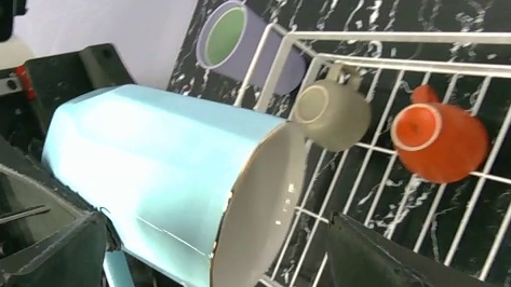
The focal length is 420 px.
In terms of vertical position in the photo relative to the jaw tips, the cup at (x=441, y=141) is further up.
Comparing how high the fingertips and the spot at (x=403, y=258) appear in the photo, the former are higher.
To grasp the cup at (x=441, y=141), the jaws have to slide right.
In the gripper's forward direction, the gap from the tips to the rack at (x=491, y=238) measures 4.0 inches.
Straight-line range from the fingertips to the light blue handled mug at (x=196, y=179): 0.7 inches.
